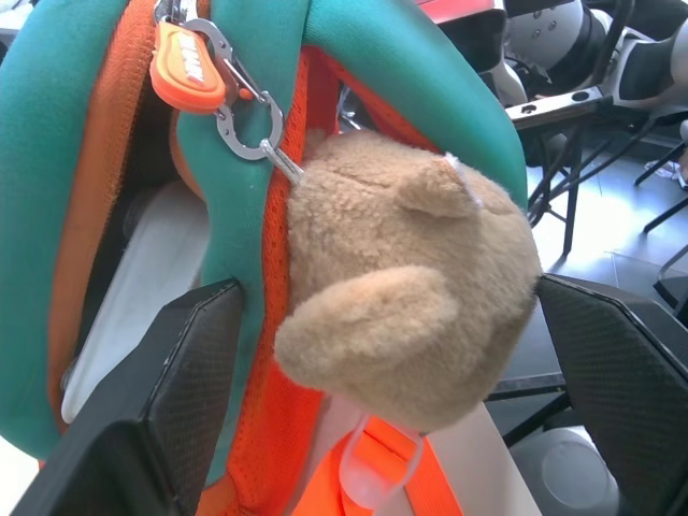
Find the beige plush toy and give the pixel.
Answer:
[414,280]

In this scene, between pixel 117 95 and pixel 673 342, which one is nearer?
pixel 673 342

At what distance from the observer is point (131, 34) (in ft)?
0.297

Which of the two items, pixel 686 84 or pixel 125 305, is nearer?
pixel 125 305

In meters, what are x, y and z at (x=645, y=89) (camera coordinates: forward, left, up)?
(0.281, -0.203, 0.115)

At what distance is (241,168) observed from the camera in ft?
0.309

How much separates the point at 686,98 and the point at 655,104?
0.016m

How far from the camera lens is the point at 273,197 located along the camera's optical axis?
9.7 centimetres

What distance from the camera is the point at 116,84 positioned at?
91 millimetres

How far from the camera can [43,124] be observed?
0.089 m

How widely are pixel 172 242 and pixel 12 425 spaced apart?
0.211ft

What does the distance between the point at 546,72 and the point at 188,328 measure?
30.1 centimetres

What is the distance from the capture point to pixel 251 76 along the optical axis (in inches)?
3.61

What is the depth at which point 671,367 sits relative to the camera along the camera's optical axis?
62 millimetres

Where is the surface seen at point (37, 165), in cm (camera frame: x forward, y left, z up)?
(9.1, 6.7, 2.1)

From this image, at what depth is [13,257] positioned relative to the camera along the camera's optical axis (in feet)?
0.317

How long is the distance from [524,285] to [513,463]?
0.231 meters
